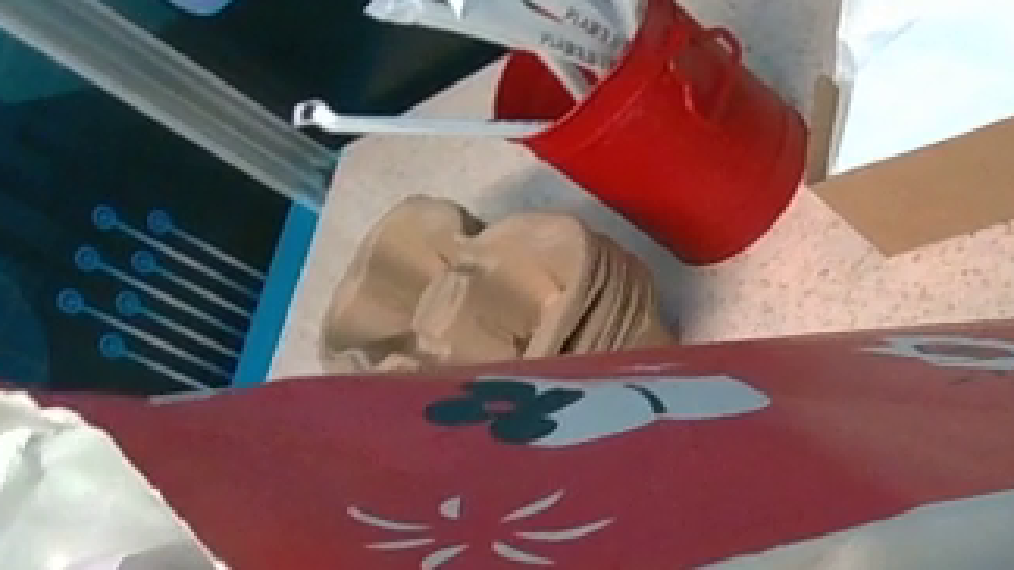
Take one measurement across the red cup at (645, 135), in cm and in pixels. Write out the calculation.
Real size ~ 9.0 cm
Opposite edges: (601, 198), (721, 29)
Size in pixels = sqrt((721 - 601)**2 + (198 - 29)**2) = 207 px
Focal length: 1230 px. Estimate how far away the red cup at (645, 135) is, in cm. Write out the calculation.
Distance = focal length * real size / size in pixels = 1230 * 9.0 / 207 = 53.5 cm
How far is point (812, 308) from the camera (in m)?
0.533
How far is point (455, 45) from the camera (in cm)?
88.4
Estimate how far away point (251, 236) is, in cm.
101.4
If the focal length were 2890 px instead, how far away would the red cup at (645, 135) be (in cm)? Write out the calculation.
Distance = focal length * real size / size in pixels = 2890 * 9.0 / 207 = 125.7 cm
